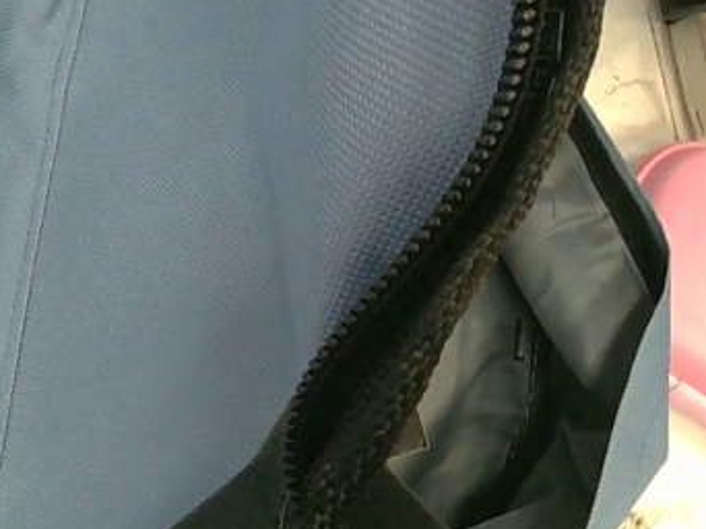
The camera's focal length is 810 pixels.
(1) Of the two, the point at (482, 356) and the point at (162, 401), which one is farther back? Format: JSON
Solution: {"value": "point at (482, 356)"}
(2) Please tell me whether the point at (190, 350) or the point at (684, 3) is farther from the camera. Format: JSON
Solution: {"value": "point at (684, 3)"}
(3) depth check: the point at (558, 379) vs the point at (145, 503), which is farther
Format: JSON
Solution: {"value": "point at (558, 379)"}
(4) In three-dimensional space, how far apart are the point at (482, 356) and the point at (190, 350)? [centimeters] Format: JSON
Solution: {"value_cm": 11.4}
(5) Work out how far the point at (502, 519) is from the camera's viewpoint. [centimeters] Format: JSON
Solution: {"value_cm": 27.8}
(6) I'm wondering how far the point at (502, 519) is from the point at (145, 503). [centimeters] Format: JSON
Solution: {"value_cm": 12.2}
